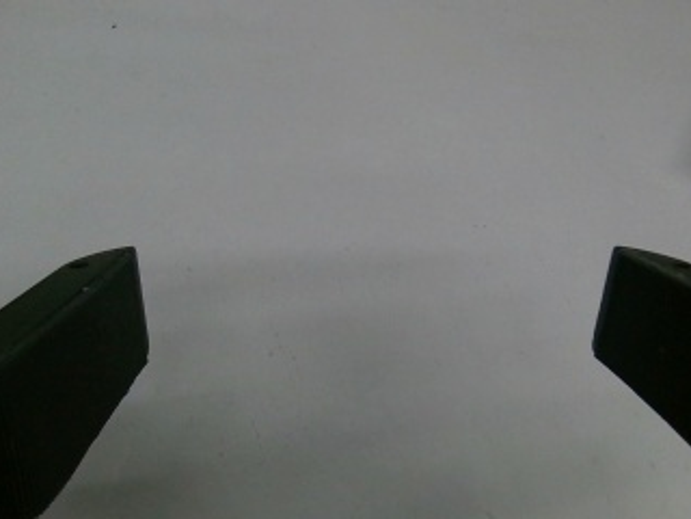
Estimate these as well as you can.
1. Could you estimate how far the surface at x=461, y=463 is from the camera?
0.123 metres
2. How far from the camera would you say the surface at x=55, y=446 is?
0.064 metres
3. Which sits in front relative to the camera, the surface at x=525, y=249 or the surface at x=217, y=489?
The surface at x=217, y=489
